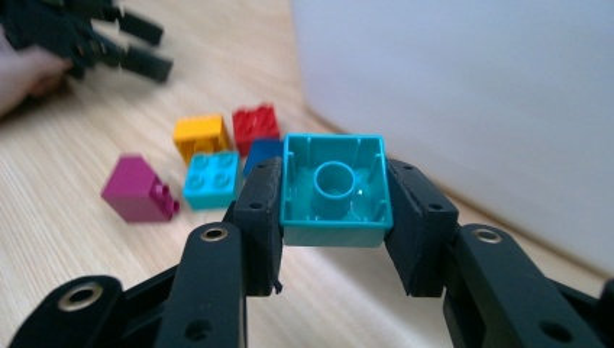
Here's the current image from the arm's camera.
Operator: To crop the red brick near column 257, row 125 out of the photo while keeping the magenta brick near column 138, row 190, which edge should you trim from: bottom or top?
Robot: top
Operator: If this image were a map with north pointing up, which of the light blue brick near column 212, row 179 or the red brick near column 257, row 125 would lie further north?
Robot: the red brick
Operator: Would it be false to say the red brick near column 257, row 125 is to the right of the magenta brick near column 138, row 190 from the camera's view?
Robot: no
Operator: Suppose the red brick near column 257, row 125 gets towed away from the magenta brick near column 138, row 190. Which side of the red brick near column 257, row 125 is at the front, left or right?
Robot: right
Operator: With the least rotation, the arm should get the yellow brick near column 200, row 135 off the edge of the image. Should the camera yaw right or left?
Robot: right
